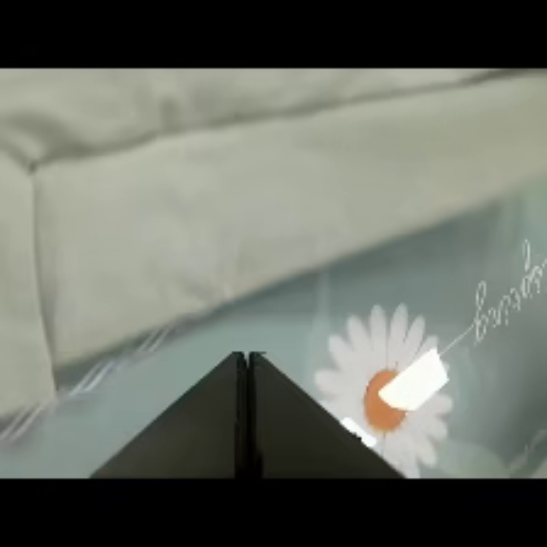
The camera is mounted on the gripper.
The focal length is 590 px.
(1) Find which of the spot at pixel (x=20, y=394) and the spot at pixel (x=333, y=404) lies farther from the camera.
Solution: The spot at pixel (x=333, y=404).
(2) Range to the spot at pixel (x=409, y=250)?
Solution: About 39.6 cm.
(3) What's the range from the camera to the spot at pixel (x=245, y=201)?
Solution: About 32.9 cm.
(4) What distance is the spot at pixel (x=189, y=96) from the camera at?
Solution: About 31.2 cm.
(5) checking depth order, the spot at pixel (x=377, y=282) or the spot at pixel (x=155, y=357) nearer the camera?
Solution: The spot at pixel (x=155, y=357).
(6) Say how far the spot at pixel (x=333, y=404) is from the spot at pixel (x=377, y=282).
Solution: About 8.4 cm.
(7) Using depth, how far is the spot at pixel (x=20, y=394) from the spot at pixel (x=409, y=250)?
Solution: About 25.8 cm.
